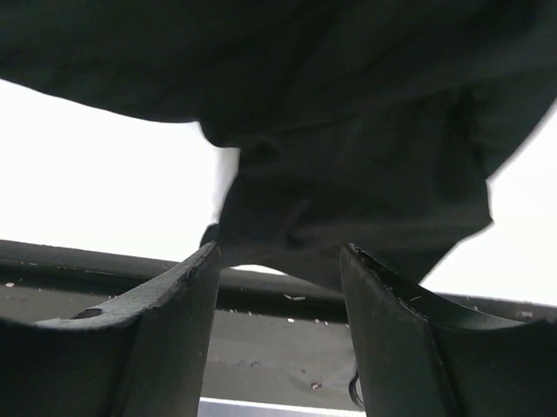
- Which is closer to the camera if you compare the spot at <353, 293> and the spot at <478, 204>?
= spot at <353, 293>
- Which has the larger depth value, the spot at <498, 282> or the spot at <291, 217>?
= spot at <498, 282>
- Say the depth of the spot at <470, 297>. (in mm)
= 254
- How far is the spot at <368, 108> from the spot at <470, 297>? (in mm)
= 181
- Estimate the distance from the camera to the spot at <368, 108>. (in mm)
= 155
